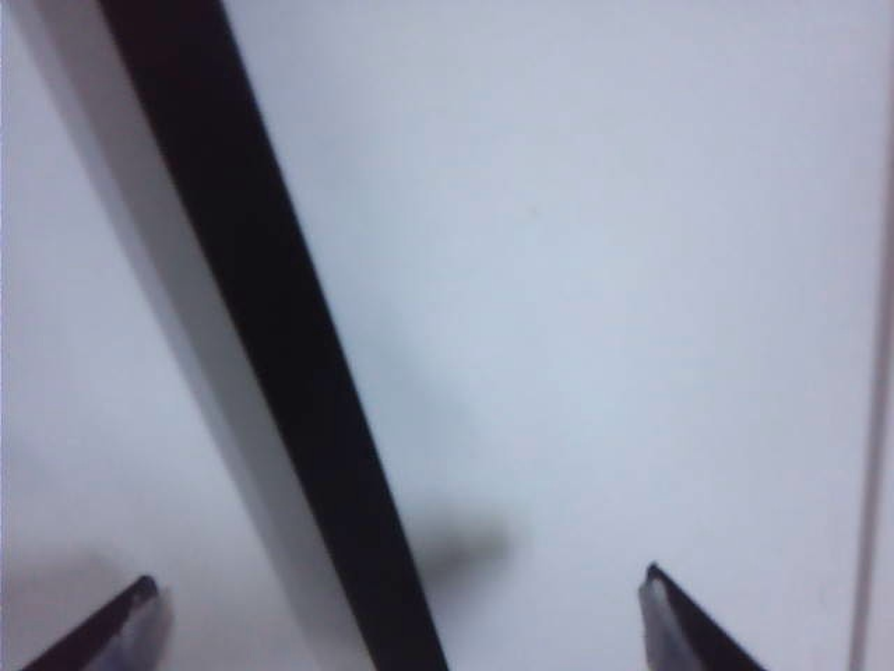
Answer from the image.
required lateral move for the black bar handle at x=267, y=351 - Left.
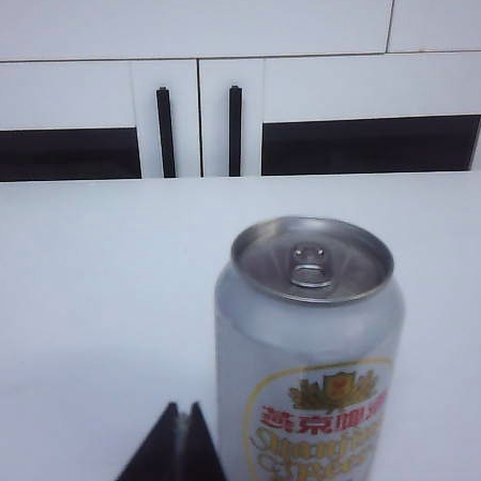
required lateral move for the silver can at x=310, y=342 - Right.
